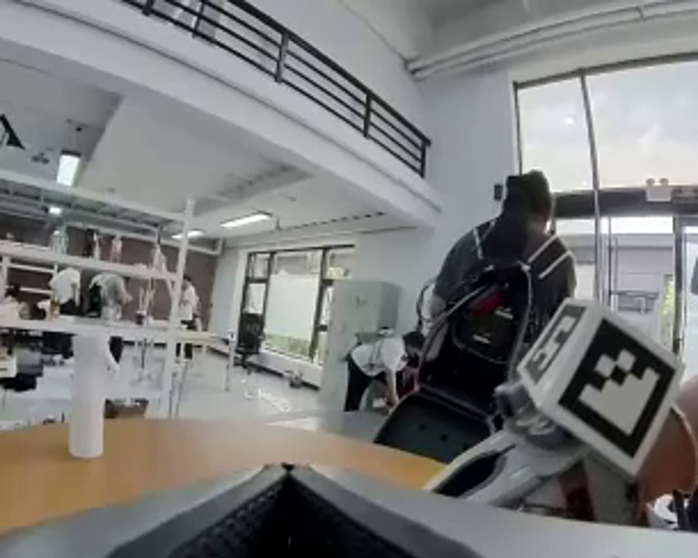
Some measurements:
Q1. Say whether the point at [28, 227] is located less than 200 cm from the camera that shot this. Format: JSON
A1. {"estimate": false}

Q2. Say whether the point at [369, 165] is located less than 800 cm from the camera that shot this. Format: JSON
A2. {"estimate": true}

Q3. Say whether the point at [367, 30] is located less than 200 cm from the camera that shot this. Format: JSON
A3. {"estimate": false}

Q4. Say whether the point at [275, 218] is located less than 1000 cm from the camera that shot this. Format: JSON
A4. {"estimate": true}

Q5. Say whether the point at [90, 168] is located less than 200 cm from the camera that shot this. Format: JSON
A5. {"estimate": false}

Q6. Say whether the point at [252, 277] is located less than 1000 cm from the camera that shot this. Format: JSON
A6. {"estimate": true}

